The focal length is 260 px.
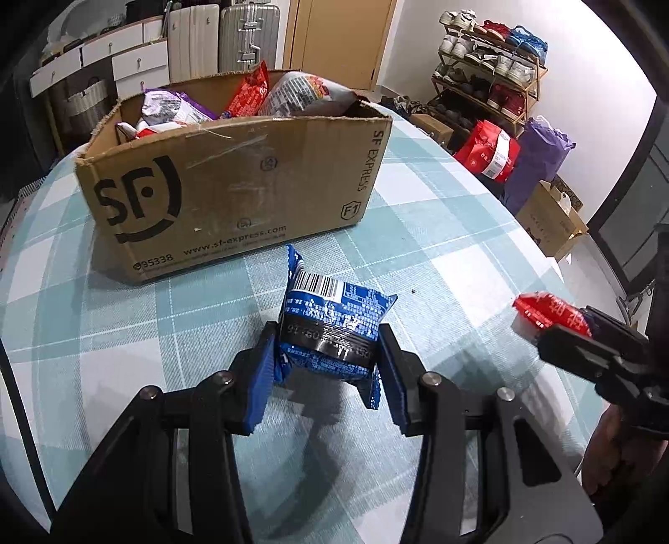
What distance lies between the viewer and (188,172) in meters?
0.129

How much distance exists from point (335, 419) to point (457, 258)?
0.697 feet

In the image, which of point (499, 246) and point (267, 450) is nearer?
point (267, 450)

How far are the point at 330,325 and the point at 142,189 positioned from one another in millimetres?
135

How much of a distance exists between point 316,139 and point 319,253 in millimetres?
110

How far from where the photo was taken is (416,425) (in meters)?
0.061

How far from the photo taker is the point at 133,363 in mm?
142

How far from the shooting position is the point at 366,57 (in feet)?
6.465

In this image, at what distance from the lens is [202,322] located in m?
0.176

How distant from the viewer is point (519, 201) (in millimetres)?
1261

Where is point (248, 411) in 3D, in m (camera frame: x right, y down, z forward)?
(-0.024, 0.043, 0.063)

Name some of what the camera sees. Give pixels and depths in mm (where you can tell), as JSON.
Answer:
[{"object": "blue snack packet", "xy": [335, 324], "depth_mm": 107}, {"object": "SF Express cardboard box", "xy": [233, 197]}, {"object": "red packet", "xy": [548, 312]}, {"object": "shoe rack", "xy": [489, 71], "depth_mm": 1099}]

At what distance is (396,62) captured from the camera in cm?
206.7

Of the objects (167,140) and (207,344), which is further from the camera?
(207,344)

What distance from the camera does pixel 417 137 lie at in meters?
0.460

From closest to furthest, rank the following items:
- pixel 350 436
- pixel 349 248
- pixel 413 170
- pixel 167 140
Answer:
pixel 167 140
pixel 350 436
pixel 349 248
pixel 413 170

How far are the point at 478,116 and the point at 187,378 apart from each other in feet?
6.937

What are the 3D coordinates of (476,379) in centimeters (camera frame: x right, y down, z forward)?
(12.9, 10.2, 18.1)
